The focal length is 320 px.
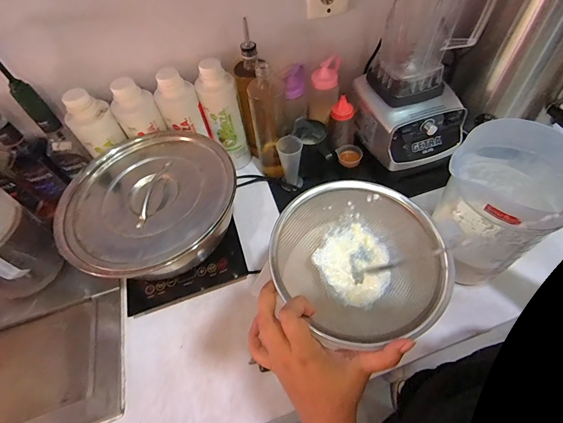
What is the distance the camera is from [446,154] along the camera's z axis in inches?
25.84

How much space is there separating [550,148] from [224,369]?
1.995 feet

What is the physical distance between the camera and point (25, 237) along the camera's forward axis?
61.5 cm

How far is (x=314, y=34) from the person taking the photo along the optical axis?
0.671 m

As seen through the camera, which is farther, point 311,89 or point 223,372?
point 311,89

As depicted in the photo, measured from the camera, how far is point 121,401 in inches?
21.42

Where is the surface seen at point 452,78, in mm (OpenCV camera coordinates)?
(377, -293, 669)

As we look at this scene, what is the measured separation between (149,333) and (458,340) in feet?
1.776

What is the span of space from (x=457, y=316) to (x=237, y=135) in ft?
1.841

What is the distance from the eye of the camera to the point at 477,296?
57.8 cm

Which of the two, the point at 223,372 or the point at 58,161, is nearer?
the point at 223,372

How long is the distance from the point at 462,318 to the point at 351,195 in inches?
13.48

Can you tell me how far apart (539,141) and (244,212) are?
0.536 metres

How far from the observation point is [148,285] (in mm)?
595

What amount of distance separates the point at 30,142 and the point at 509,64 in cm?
95.3

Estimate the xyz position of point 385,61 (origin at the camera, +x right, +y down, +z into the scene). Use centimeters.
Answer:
(21.4, -30.8, 63.1)

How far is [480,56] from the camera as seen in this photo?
2.034 ft

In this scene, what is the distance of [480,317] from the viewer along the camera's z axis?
1.839 feet

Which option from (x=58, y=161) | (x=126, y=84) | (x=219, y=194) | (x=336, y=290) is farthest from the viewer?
(x=58, y=161)

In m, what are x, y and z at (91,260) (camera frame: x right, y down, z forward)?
(-0.277, 0.070, 0.495)

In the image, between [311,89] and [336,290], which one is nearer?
[336,290]

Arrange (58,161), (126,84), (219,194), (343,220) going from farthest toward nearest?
(58,161), (126,84), (219,194), (343,220)

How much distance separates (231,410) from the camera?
52.0 centimetres
